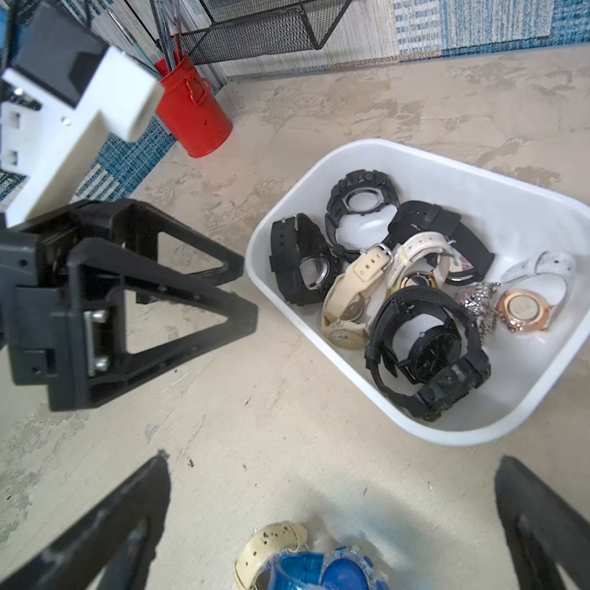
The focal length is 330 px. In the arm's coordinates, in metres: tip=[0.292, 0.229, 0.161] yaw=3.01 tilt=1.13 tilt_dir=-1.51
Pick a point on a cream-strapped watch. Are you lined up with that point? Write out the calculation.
Cream-strapped watch: at (428, 242)
Going straight down, the gripper lands at: (422, 520)
Gap right in the picture ~ 0.037 m
Gap up in the picture ~ 0.151 m
Picture right, in the arm's axes = (cos(yaw), sin(yaw)) = (cos(3.01), sin(3.01)) = (-0.991, 0.131)
Picture up, in the arm's axes = (-sin(yaw), cos(yaw)) = (-0.131, -0.991)
Move = gap right * picture right + gap up * picture up = 0.037 * (-0.991, 0.131) + 0.151 * (-0.131, -0.991) = (-0.056, -0.145) m
New position = tip + move = (0.292, 0.229) + (-0.056, -0.145) = (0.236, 0.084) m
Length of the move = sqrt((-0.056)**2 + (-0.145)**2) = 0.155 m
Lined up (within 0.02 m)? 0.155 >= 0.02, so no
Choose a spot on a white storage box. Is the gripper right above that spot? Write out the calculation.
White storage box: at (523, 220)
Going straight down, the gripper lands at: (422, 520)
Gap right in the picture ~ 0.103 m
Gap up in the picture ~ 0.164 m
Picture right, in the arm's axes = (cos(yaw), sin(yaw)) = (cos(3.01), sin(3.01)) = (-0.991, 0.131)
Picture up, in the arm's axes = (-sin(yaw), cos(yaw)) = (-0.131, -0.991)
Move = gap right * picture right + gap up * picture up = 0.103 * (-0.991, 0.131) + 0.164 * (-0.131, -0.991) = (-0.124, -0.149) m
New position = tip + move = (0.292, 0.229) + (-0.124, -0.149) = (0.168, 0.080) m
Length of the move = sqrt((-0.124)**2 + (-0.149)**2) = 0.194 m
Lined up (within 0.02 m)? 0.194 >= 0.02, so no
